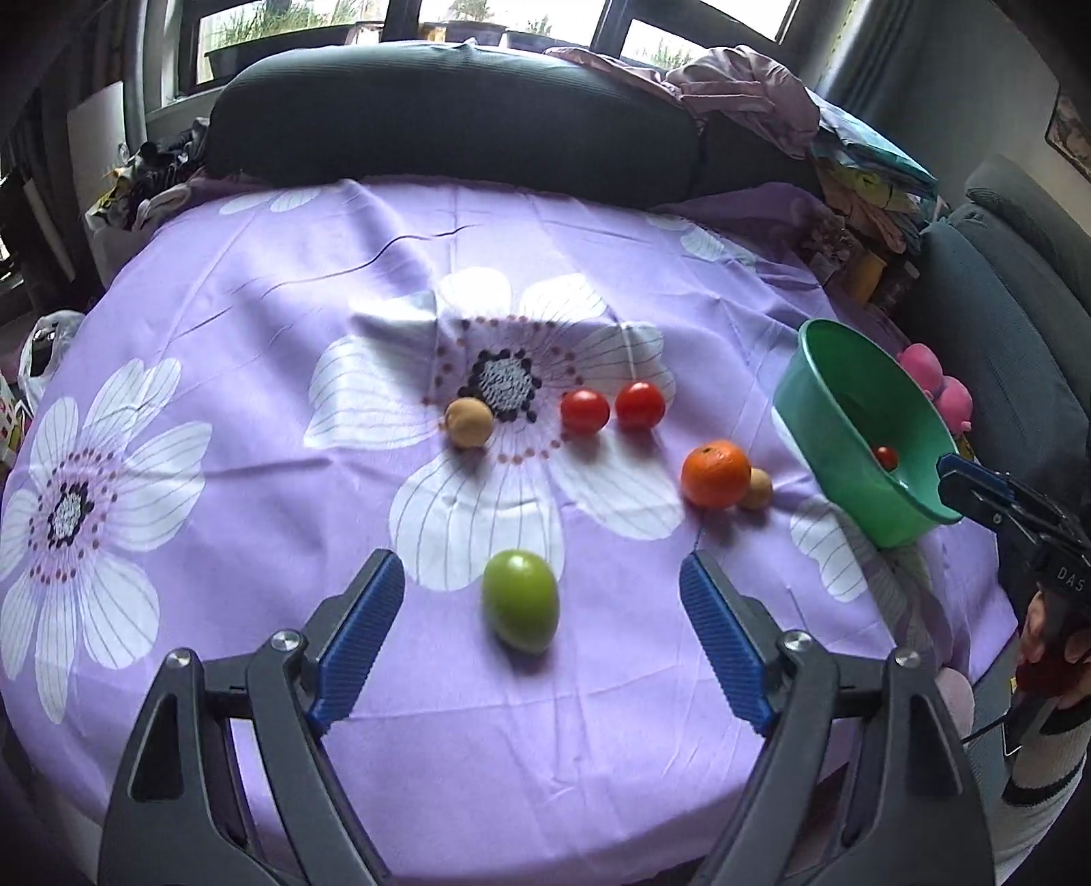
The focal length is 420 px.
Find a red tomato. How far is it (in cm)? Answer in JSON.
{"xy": [638, 404], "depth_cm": 25.6}
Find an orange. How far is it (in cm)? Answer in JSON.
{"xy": [717, 469], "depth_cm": 22.0}
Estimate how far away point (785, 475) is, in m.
0.25
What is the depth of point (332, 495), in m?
0.17
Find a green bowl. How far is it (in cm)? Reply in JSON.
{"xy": [861, 410], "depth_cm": 33.9}
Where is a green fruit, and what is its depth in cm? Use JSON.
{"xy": [520, 601], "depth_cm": 15.9}
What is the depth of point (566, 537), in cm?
21.2
